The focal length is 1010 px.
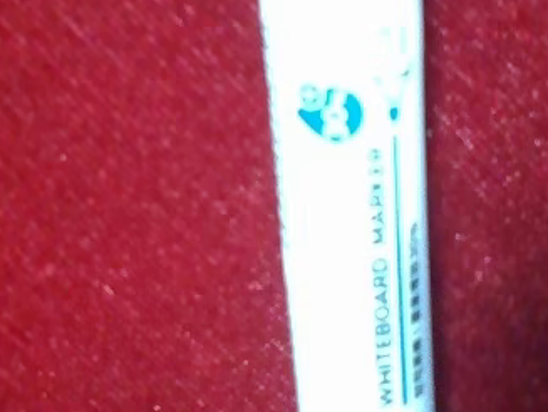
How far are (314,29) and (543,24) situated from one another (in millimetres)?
32

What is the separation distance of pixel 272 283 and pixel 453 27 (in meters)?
0.038

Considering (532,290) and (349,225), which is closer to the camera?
(349,225)

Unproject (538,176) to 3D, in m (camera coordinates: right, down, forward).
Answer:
(0.031, -0.004, 0.125)

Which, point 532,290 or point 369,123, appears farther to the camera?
point 532,290

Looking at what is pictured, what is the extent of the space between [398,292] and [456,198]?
1.9 cm

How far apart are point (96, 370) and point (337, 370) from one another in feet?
0.107

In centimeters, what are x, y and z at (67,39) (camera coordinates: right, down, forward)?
(-2.3, -1.9, 11.3)

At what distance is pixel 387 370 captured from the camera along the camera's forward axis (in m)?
0.113

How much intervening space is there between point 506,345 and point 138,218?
0.162ft

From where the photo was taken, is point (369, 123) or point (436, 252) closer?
point (369, 123)

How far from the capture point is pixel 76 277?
123 millimetres

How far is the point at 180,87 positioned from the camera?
116 mm

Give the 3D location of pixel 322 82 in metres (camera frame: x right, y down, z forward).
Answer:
(0.005, -0.012, 0.102)

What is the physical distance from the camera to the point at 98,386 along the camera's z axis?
128 mm

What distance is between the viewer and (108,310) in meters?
0.125

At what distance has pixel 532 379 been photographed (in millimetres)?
134

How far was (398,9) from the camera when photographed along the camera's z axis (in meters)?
0.102

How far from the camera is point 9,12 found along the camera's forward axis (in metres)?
0.111

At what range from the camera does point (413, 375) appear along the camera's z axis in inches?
4.55
